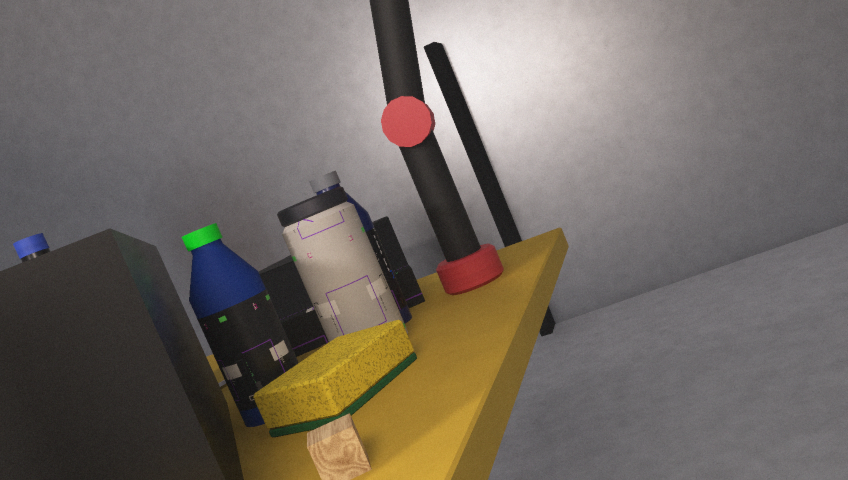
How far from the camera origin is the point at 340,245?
0.64m

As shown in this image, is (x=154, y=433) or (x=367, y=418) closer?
(x=154, y=433)

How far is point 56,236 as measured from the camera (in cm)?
381.0

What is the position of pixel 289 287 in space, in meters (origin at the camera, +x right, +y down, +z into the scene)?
(-0.401, 0.141, 2.209)

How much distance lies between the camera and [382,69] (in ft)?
2.59

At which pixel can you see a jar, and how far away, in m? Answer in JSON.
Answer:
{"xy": [337, 264], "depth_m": 0.644}

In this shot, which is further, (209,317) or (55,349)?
(209,317)

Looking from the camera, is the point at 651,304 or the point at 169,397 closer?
the point at 169,397

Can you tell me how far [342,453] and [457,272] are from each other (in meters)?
0.40

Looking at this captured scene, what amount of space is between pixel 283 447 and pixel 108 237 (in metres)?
0.23

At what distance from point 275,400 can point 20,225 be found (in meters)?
3.86

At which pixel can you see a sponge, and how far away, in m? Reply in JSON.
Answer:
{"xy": [335, 379], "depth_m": 0.515}

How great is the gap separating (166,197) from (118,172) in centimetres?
27.8

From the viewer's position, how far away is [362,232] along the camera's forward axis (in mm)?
666

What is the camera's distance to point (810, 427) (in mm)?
1705

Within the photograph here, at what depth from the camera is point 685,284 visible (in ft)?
10.40

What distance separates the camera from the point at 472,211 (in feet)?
11.08

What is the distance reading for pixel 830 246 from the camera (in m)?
2.88

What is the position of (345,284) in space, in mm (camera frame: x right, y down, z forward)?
(-68, 39, 645)
